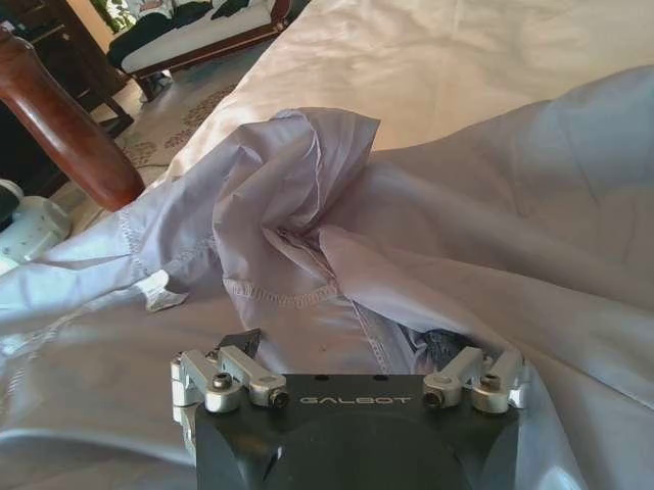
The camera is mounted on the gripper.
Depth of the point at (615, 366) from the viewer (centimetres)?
Roughly 16.1 cm.
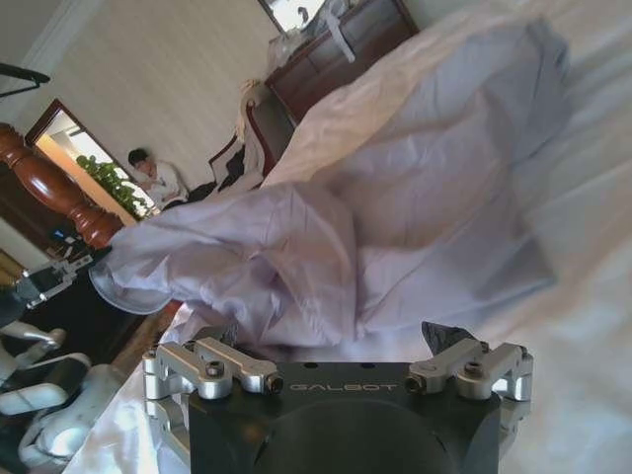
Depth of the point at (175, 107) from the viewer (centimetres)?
Roughly 391.6 cm.
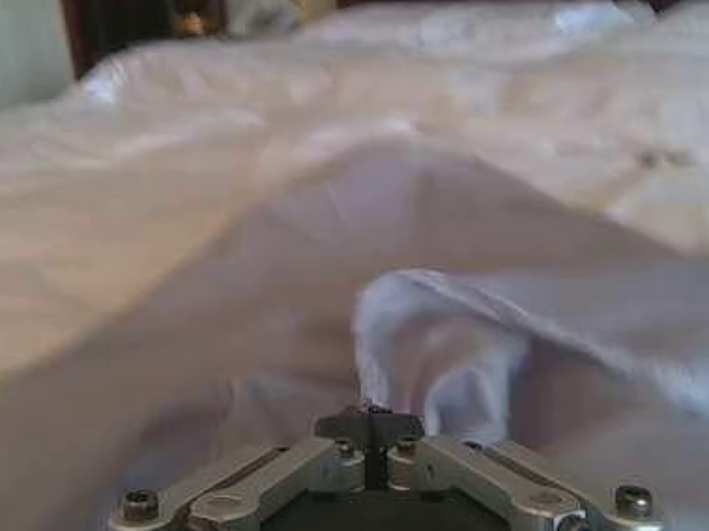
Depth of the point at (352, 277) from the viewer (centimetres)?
Roughly 38.8 cm.
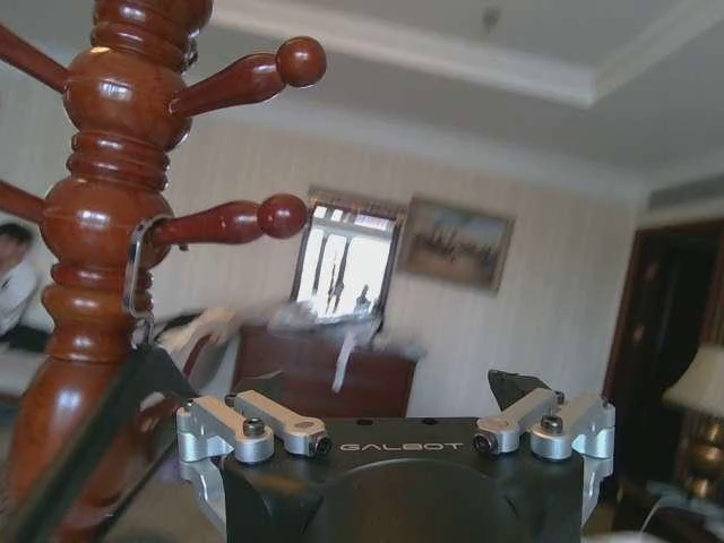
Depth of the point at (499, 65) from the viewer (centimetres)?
Roughly 240.8 cm.
